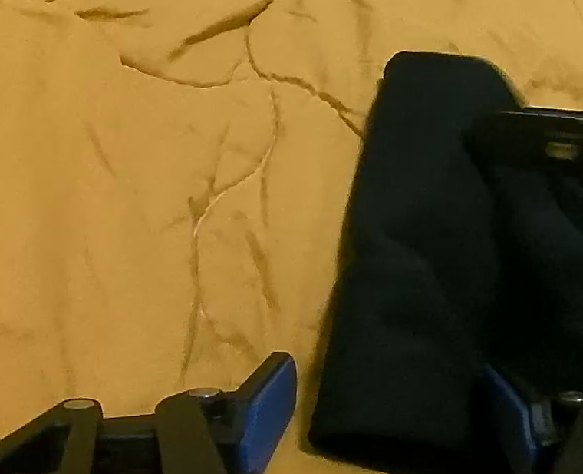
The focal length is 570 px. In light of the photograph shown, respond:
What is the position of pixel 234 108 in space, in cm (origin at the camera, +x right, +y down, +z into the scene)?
(-2.2, -4.7, 21.2)

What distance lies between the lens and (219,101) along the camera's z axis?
212 mm

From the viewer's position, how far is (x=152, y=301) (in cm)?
16.0

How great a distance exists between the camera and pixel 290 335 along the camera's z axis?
0.169m

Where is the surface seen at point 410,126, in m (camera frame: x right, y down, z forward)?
(0.044, -0.042, 0.212)

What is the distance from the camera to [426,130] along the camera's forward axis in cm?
21.1

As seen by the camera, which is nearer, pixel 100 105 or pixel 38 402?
pixel 38 402

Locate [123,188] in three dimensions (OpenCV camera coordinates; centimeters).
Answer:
(-5.3, -1.5, 17.7)

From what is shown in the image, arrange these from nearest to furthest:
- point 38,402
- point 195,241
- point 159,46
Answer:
point 38,402
point 195,241
point 159,46

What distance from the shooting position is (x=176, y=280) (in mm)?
166

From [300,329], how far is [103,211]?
0.228ft

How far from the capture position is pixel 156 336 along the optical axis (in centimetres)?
15.5

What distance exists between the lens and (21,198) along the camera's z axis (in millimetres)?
164

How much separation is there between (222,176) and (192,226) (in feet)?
0.078

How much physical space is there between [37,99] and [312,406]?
0.450ft

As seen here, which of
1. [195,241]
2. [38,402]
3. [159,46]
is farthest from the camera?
[159,46]

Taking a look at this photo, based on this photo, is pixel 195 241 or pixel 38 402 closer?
pixel 38 402

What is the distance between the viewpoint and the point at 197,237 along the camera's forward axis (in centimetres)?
17.7

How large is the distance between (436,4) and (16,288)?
26.8cm

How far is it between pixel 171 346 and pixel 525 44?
0.276 meters

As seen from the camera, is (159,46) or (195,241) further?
(159,46)

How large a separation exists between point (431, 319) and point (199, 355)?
2.76 inches

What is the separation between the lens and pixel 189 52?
223 millimetres
